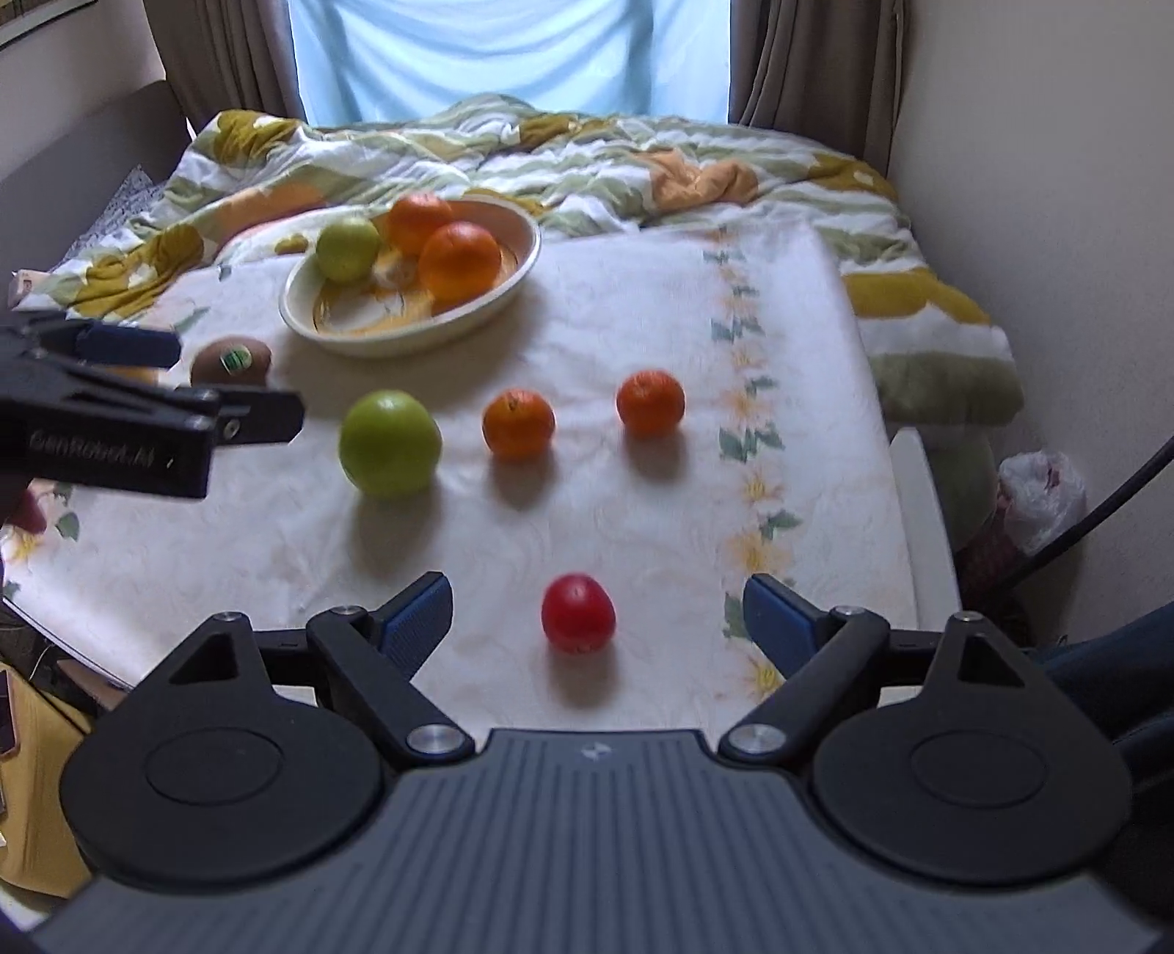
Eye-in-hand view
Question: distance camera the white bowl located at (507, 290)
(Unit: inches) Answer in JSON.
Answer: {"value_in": 12.9}

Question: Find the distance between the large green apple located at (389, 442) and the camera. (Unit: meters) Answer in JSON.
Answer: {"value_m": 0.242}

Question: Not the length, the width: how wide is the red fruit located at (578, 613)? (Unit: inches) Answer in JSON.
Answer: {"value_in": 1.2}

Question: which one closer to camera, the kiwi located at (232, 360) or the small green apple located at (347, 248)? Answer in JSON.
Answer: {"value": "kiwi"}

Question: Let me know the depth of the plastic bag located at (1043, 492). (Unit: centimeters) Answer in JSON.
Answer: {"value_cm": 55.1}

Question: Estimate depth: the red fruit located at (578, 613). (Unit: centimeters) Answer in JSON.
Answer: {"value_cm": 20.8}

